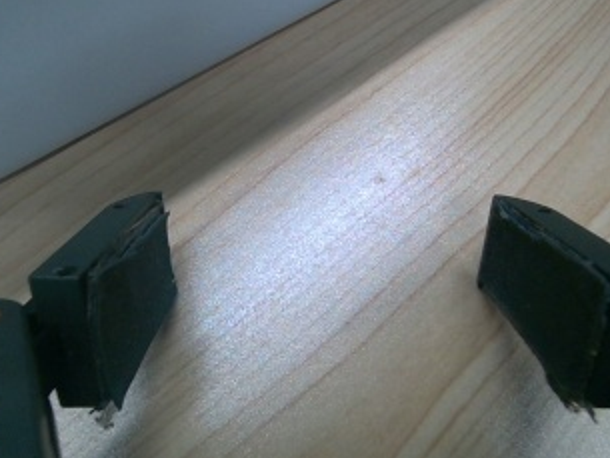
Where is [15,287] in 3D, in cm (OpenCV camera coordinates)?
(-6.9, 1.4, 10.2)

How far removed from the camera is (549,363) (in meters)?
0.073

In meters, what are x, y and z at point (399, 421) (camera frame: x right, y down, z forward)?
(0.020, 0.041, 0.093)

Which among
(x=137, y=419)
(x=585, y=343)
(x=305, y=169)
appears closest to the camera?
(x=585, y=343)

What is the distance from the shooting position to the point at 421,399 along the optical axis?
0.312 feet

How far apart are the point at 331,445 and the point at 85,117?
0.099m

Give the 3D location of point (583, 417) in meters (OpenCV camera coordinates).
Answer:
(0.061, 0.041, 0.095)

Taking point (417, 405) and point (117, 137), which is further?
point (117, 137)

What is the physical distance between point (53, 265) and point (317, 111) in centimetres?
8.5

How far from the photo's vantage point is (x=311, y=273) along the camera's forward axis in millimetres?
107

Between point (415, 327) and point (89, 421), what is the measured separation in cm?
7.5

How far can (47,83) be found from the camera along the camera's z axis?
96 millimetres

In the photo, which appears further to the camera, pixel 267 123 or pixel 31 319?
pixel 267 123

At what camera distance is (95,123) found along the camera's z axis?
0.115 metres

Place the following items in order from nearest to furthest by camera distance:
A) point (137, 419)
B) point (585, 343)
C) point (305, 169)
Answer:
point (585, 343) → point (137, 419) → point (305, 169)

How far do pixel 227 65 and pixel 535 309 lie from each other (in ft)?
0.353

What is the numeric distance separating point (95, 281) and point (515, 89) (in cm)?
13.0

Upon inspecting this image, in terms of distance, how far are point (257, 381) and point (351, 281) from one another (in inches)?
1.26

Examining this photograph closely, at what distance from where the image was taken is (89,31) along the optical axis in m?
0.093

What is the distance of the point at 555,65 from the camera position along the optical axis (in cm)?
14.0

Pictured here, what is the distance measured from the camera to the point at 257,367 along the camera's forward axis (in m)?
0.097

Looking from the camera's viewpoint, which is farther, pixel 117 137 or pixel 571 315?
pixel 117 137

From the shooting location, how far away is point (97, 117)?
0.114m
